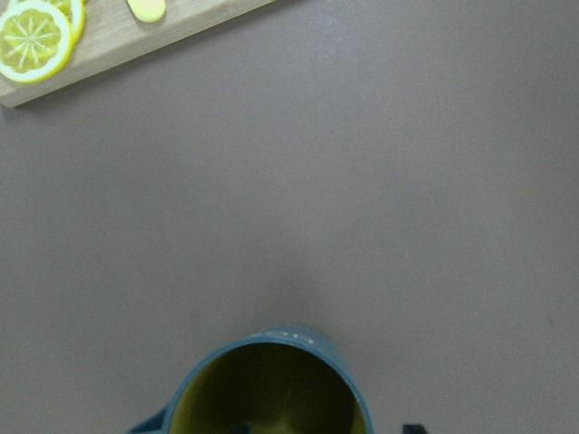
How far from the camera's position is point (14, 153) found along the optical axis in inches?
11.84

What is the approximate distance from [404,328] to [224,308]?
0.376ft

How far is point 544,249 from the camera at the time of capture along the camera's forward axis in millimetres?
261

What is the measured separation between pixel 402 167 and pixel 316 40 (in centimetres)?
11.0

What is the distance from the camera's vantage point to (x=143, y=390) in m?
0.267

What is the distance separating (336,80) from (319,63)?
1.8cm

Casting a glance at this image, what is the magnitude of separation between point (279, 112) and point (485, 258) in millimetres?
165

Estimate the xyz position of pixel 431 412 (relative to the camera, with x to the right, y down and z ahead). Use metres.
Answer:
(0.085, 0.119, 0.252)

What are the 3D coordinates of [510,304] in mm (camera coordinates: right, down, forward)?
(136, 55, 258)

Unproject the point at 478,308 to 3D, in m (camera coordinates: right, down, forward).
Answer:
(0.116, 0.058, 0.259)

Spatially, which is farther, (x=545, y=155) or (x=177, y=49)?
(x=177, y=49)

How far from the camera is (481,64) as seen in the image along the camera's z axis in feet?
0.930

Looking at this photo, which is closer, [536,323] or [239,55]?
[536,323]

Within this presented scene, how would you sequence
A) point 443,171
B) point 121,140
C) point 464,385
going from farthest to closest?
1. point 121,140
2. point 443,171
3. point 464,385

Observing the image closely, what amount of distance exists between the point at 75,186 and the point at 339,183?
7.24 inches

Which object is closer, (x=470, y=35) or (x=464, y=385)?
(x=464, y=385)

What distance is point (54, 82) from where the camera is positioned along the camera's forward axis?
0.295 meters

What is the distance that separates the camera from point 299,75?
11.52 inches

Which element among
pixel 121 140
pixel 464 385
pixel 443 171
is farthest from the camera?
pixel 121 140

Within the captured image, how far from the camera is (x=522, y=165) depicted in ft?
0.887

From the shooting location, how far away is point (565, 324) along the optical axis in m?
0.253

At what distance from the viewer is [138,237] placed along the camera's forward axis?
11.15 inches

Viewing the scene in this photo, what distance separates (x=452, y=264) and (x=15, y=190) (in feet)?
0.994
